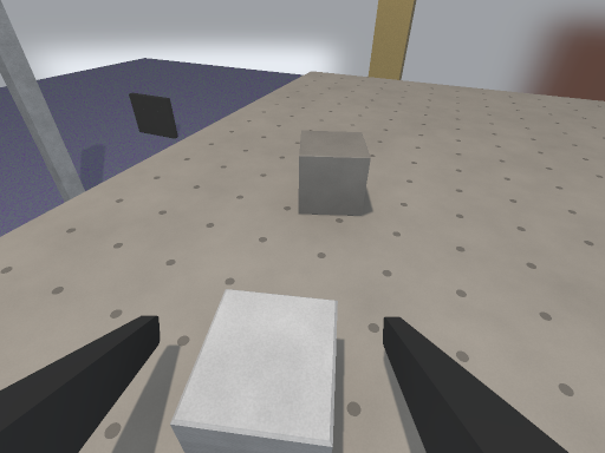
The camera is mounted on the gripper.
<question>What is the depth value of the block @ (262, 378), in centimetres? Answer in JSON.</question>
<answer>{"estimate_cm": 10.9}</answer>
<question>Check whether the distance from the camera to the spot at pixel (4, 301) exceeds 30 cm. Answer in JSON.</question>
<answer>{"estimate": false}</answer>
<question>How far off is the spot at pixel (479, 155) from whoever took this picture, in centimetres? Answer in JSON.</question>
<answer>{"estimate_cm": 34.7}</answer>
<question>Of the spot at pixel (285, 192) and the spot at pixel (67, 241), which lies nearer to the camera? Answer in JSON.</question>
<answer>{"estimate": "spot at pixel (67, 241)"}</answer>
